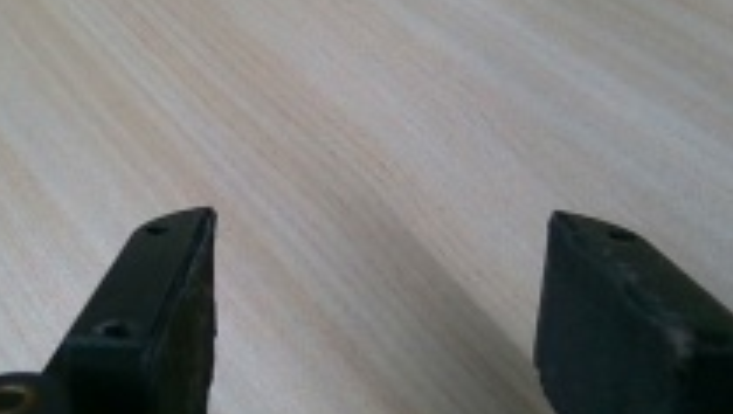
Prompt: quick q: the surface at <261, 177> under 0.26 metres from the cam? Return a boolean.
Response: True

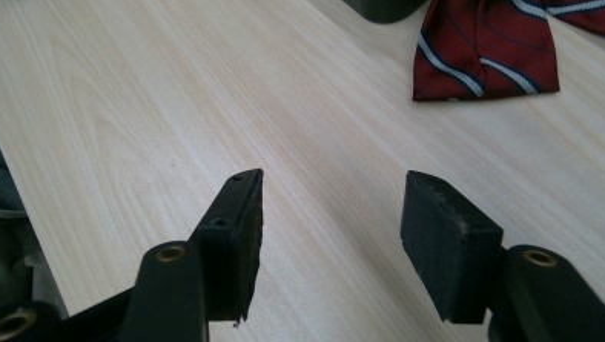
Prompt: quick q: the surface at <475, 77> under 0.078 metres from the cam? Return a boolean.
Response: False

